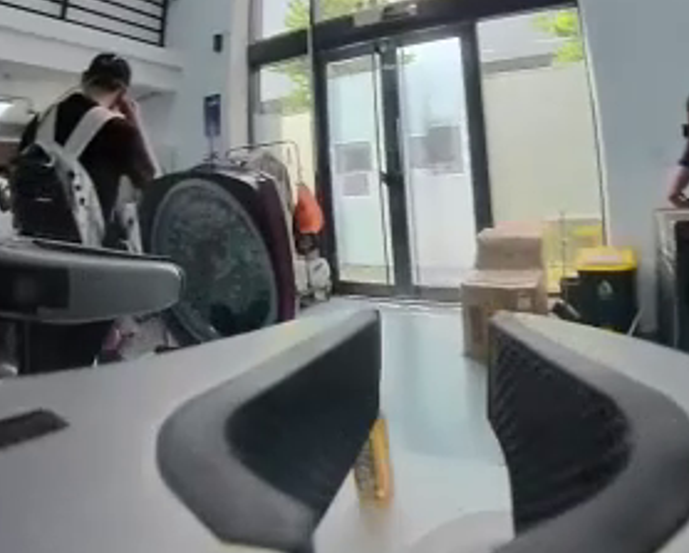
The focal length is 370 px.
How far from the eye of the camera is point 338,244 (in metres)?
3.740

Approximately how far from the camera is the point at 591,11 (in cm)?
173.8

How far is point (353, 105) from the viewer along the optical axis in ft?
10.699

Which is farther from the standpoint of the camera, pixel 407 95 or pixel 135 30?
pixel 135 30

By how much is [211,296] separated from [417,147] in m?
2.845

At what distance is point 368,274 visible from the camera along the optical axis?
3.629 meters

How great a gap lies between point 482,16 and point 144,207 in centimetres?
300.5

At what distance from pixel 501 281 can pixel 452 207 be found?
3.381ft

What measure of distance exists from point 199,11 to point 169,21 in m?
0.623

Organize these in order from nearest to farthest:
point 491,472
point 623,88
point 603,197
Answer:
point 491,472 → point 623,88 → point 603,197

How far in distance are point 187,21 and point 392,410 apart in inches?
183.42

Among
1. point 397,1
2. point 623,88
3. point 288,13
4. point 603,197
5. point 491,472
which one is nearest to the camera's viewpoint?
point 491,472

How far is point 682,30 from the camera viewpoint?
1.427 m

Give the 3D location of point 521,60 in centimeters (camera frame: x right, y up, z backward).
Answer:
(135.6, 162.4, -234.2)

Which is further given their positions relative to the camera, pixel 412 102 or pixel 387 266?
pixel 387 266

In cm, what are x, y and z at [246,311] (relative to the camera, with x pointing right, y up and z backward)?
(-12.2, -4.5, -50.0)

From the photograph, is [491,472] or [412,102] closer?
[491,472]

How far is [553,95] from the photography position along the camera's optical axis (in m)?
2.286

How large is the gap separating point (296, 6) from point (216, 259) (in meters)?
3.956

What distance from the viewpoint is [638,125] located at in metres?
1.831

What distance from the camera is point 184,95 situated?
4099 mm

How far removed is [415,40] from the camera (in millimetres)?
2769

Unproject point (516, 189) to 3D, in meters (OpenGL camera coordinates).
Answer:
(1.327, 0.619, -2.667)
